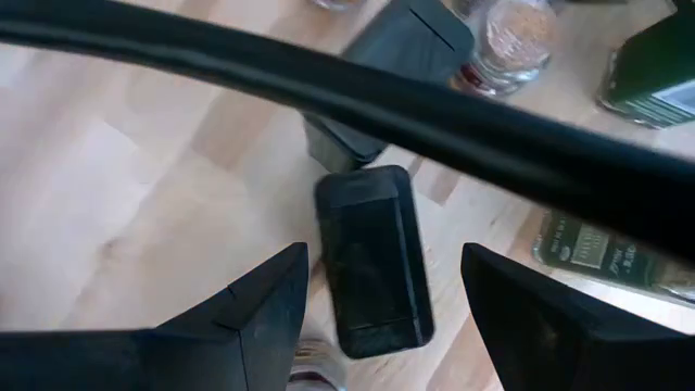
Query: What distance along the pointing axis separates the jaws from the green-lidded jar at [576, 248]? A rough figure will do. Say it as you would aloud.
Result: Fifty-one millimetres
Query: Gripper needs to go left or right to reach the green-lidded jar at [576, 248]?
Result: Right
